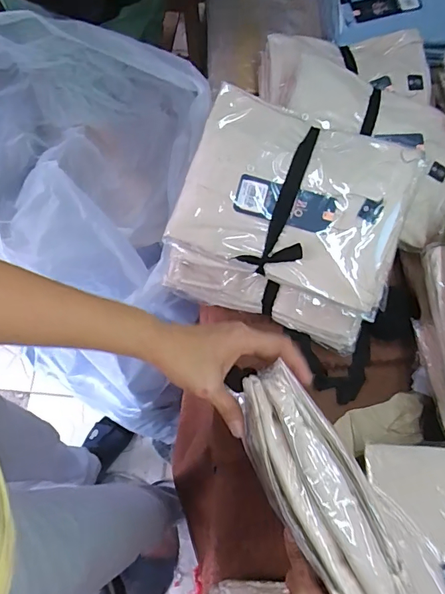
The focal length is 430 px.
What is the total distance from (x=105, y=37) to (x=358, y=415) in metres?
0.731

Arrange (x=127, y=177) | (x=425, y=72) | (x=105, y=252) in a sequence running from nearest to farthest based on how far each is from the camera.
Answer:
(x=425, y=72) < (x=105, y=252) < (x=127, y=177)

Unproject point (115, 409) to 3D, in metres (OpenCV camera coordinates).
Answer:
(-0.277, 0.291, 1.117)

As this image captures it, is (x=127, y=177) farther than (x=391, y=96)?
Yes

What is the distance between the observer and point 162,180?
3.469ft

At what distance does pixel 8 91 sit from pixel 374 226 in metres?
0.756

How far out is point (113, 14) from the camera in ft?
2.442

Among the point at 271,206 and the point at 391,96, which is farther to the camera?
the point at 391,96

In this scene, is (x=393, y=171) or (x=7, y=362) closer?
(x=393, y=171)

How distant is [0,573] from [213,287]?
15.54 inches

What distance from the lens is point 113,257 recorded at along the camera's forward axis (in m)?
0.948

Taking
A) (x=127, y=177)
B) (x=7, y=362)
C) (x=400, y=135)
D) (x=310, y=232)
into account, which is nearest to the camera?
(x=310, y=232)

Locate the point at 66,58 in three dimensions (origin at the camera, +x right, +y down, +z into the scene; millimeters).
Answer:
(-288, -440, 795)

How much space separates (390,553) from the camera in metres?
0.365

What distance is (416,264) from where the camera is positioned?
644 millimetres

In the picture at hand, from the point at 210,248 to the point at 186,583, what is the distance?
102.0cm

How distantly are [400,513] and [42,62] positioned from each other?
95.6 centimetres

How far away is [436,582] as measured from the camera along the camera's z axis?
519 millimetres

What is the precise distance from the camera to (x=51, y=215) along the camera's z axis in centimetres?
87.9

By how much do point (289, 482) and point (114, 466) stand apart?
93.1 cm

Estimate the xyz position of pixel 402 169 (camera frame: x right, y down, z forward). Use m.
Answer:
(0.223, -0.159, 0.537)

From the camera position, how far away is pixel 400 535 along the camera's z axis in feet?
1.774

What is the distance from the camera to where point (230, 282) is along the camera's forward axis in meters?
0.604
